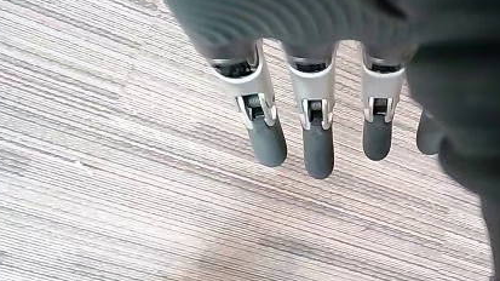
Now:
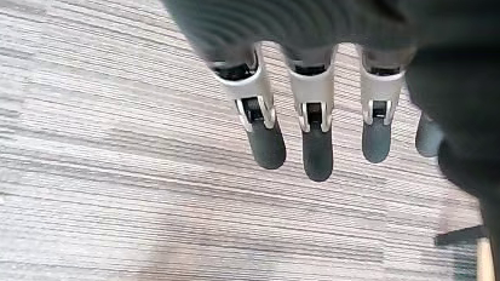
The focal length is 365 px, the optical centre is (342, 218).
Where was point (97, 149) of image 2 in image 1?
[182, 139]
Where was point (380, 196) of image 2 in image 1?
[439, 225]
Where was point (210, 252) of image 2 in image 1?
[266, 253]
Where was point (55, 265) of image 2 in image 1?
[126, 241]
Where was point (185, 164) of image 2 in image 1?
[258, 164]
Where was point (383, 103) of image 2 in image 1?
on the gripper
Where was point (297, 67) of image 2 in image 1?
on the gripper
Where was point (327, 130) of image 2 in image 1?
on the gripper
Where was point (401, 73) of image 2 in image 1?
on the gripper
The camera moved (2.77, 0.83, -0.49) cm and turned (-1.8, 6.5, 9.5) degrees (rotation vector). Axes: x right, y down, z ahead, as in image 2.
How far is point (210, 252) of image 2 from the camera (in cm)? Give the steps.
Same point in image 1: (266, 253)
Lens distortion: small
With the camera's turn undone = (266, 253) rotated by (1.8, -6.5, -9.5) degrees = (228, 258)
Parallax in x = 228 − 210 = 18 px
Pixels from centre = 228 − 342 = -114 px
Depth = (focal length × move right − pixels from centre × move ahead) / parallax = (365 × 2.77 − (-114) × (-0.49)) / 18 = (1011.05 − 55.86) / 18 = 955.19 / 18 = 53.1 cm
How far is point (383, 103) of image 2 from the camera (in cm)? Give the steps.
Same point in image 1: it moves with the camera, so can't triangulate
Depth ≈ 14.8 cm
